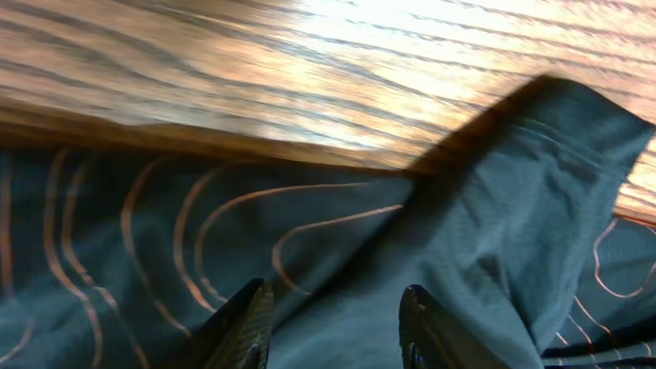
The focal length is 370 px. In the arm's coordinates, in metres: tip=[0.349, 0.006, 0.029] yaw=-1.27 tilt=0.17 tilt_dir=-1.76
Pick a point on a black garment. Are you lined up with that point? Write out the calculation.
Black garment: pixel (122, 239)
Spot straight below the gripper: (324, 236)
Offset right in the image ≈ -0.053 m
Offset up in the image ≈ 0.012 m
Image right, in the arm's axes = (cos(yaw), sin(yaw)) = (cos(-1.27), sin(-1.27)) = (0.296, -0.955)
Image up, in the arm's axes = (-sin(yaw), cos(yaw)) = (0.955, 0.296)
Move = offset right * image right + offset up * image up = -0.053 * (0.296, -0.955) + 0.012 * (0.955, 0.296) = (-0.004, 0.054) m
Goal = tip + move = (0.349, 0.006) + (-0.004, 0.054) = (0.345, 0.060) m
Distance to move = sqrt((-0.004)^2 + 0.054^2) = 0.054 m
Lined up (within 0.02 m)? 0.054 >= 0.02, so no
